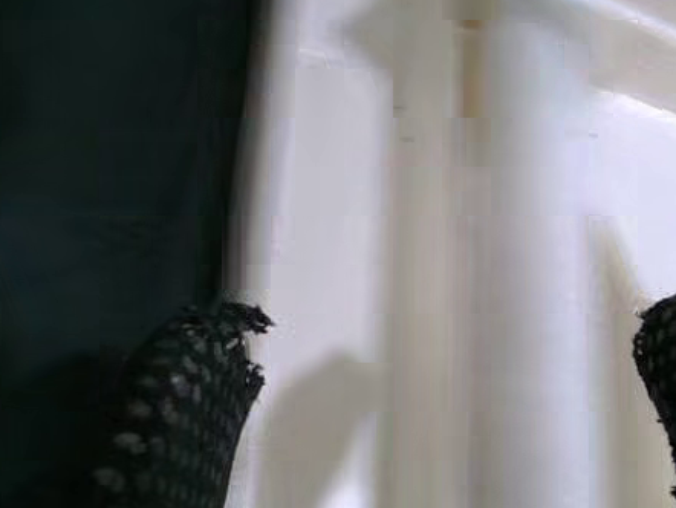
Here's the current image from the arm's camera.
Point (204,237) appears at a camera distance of 17.0 cm.
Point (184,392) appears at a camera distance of 7.4 cm.
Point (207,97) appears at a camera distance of 18.3 cm.
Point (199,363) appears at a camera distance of 8.0 cm.
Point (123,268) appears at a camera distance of 16.1 cm.
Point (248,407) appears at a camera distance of 9.6 cm.
